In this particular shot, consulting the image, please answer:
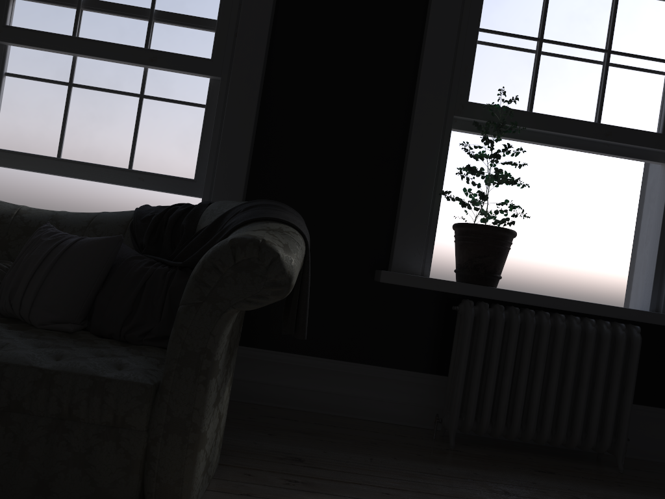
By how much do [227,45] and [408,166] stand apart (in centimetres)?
129

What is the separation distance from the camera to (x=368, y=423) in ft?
11.2

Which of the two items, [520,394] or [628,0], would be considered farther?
[628,0]

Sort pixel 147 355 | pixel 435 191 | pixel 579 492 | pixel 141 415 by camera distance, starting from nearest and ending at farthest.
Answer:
pixel 141 415 < pixel 147 355 < pixel 579 492 < pixel 435 191

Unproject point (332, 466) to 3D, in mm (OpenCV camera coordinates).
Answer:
(1, 921, 2578)

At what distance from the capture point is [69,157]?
3462 millimetres

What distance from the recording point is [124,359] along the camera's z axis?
79.8 inches

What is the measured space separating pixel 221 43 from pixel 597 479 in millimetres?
3200

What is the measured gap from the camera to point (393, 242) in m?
3.48

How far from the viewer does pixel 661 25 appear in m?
3.55

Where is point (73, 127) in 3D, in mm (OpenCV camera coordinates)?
(-1557, -802, 3464)

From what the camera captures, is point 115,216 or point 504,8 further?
point 504,8

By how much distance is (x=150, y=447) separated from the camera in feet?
6.11

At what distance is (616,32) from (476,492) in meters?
2.85

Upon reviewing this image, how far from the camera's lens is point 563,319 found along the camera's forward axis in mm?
3215

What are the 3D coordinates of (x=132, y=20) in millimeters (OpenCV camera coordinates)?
(-1193, -1432, 3428)

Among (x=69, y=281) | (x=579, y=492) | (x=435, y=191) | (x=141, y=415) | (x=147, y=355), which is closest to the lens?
(x=141, y=415)

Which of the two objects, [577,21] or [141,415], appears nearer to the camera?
[141,415]

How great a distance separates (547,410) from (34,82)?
3549mm

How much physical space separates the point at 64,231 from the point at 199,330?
138 cm

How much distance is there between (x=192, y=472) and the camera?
6.08ft

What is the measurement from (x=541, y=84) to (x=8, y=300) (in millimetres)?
3121

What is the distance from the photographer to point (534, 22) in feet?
11.5
